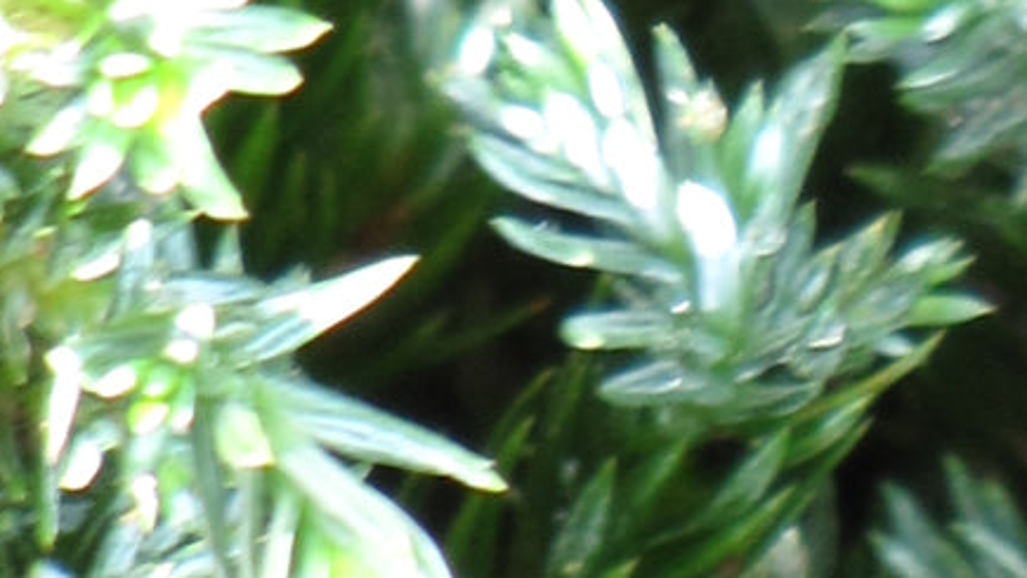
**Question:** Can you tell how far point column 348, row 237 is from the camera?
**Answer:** 17.7 centimetres.

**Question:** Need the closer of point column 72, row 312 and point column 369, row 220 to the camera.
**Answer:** Point column 72, row 312.

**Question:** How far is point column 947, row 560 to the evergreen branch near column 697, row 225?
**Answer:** 2.6 centimetres.

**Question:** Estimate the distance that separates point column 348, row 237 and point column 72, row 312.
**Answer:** 3.6 centimetres.

